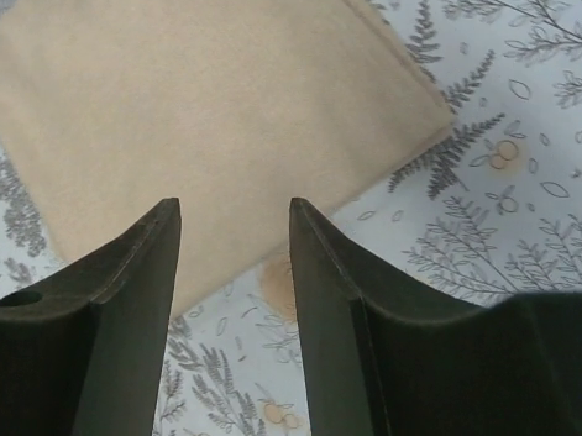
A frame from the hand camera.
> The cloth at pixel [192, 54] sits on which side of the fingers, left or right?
left
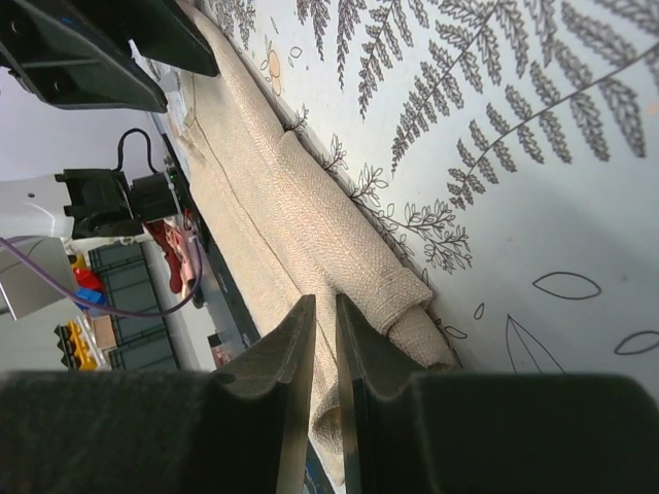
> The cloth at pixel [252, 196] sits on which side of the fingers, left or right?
left
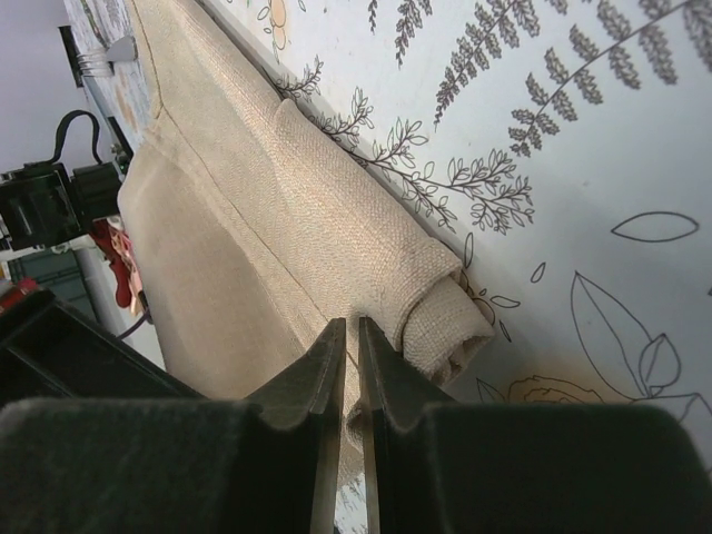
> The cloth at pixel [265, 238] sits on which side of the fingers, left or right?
left
